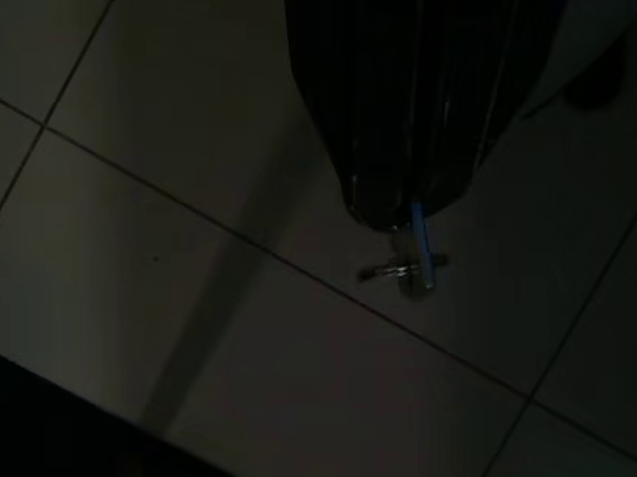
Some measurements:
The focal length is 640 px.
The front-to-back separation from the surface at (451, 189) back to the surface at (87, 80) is 0.602 meters.
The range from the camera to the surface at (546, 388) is 0.628 meters.
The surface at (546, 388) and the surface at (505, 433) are 0.063 meters apart.
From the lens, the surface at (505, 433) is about 0.635 meters away.
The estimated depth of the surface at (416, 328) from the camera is 0.641 meters.
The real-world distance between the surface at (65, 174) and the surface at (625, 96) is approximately 0.584 meters.
